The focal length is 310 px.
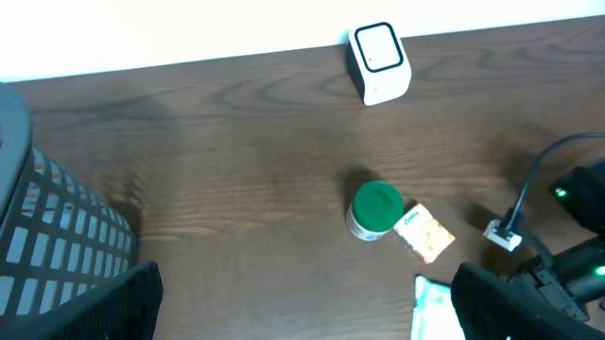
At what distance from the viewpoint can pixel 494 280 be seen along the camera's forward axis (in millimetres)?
80

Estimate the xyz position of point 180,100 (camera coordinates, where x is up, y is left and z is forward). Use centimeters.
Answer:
(13.1, 23.5, 57.5)

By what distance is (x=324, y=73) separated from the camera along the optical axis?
602 millimetres

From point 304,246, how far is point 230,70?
37.2 centimetres

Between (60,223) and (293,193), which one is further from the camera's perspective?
(293,193)

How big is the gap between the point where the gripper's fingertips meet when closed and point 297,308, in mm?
374

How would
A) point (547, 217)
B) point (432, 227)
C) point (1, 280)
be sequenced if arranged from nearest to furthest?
point (1, 280) < point (432, 227) < point (547, 217)

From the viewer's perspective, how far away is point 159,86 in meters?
0.589

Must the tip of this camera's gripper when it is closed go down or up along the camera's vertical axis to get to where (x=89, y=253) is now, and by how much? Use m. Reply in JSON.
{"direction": "down", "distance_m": 0.054}

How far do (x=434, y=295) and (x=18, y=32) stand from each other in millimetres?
787

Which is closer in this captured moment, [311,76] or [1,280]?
[1,280]

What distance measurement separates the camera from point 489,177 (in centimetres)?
51.5

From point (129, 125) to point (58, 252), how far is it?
1.089 ft

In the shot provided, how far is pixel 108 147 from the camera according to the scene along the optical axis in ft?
1.751

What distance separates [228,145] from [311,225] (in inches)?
7.91

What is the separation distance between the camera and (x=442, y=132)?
1.802 ft

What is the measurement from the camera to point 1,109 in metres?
0.231

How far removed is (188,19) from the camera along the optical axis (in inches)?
21.01

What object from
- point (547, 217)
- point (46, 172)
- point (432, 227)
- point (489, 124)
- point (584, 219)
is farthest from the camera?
point (489, 124)

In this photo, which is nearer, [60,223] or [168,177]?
[60,223]

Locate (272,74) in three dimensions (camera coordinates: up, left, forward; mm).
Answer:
(188, 63, 600)

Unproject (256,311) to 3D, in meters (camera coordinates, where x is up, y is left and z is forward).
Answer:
(-0.198, 0.068, 0.430)

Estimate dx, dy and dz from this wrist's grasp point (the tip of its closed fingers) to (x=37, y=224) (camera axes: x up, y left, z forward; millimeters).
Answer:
(-11, 221, 157)

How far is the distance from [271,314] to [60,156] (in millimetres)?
451

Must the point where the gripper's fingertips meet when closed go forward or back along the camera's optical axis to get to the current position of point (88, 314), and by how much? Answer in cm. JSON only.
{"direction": "back", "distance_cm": 2.9}

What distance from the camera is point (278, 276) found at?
450 millimetres
